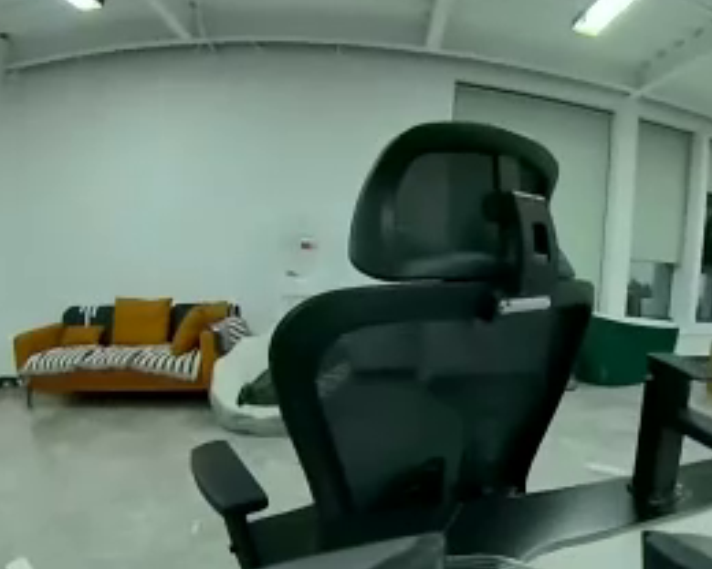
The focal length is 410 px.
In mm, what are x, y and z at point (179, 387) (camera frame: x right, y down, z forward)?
(-1250, 666, 3013)

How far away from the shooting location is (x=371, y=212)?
0.449 meters

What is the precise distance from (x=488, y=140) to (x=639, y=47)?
10.994ft

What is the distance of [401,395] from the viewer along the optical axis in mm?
468

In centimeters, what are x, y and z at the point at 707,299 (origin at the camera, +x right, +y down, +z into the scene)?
(354.3, 6.8, 320.5)

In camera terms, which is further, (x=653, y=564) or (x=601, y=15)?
(x=601, y=15)

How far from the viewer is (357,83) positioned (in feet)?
11.017

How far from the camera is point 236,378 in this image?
2.658 m

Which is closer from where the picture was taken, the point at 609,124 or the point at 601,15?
the point at 601,15

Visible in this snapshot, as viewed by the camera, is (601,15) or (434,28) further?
(434,28)

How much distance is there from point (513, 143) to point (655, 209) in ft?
12.623

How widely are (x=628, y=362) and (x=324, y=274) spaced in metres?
2.540

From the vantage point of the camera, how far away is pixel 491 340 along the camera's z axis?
1.639ft

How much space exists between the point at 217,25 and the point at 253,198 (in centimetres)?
140.7

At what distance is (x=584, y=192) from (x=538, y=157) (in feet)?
11.058

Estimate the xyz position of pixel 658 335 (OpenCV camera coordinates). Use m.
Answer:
(2.358, 0.375, 2.665)

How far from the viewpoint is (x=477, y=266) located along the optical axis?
434 millimetres

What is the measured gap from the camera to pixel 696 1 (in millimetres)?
1746

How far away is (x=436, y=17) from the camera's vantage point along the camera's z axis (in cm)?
270.1

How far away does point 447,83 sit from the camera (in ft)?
10.842

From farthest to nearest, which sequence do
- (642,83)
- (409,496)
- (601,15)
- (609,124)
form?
(609,124) → (642,83) → (601,15) → (409,496)

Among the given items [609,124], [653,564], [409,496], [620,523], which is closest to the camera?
[653,564]

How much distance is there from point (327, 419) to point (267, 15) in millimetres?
3640
